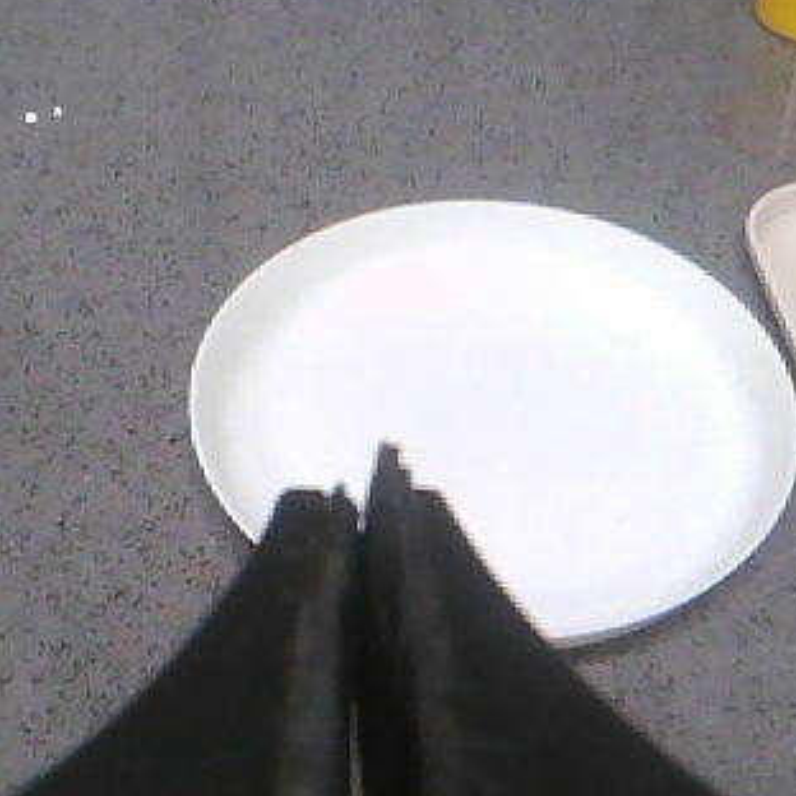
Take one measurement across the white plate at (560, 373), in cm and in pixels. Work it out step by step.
Real size ≈ 18.4 cm
Opposite edges: (224, 308), (785, 503)
Size in pixels = √((785 - 224)² + (503 - 308)²) = 594 px
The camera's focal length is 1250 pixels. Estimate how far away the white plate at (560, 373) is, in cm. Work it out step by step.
Distance = focal length × real size / size in pixels = 1250 × 18.4 / 594 = 38.7 cm
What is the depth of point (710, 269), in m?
0.461
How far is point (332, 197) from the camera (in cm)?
49.6
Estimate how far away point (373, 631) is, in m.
0.105
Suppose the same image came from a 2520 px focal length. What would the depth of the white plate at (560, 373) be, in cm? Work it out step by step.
Distance = focal length × real size / size in pixels = 2520 × 18.4 / 594 = 78.1 cm
